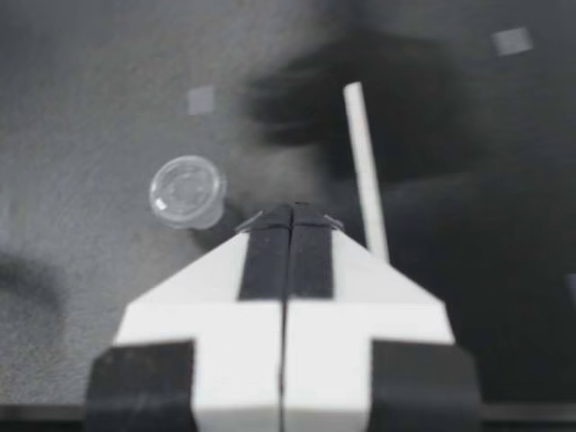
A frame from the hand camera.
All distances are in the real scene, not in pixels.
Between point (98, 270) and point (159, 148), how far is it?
It's about 97 mm.
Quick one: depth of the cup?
The camera is 355 mm from the cup.
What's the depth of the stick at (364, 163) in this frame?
Somewhere near 371 mm.
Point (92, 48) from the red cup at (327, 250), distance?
I'd need a view that shows the red cup, and this one doesn't.
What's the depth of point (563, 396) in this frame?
About 294 mm from the camera.
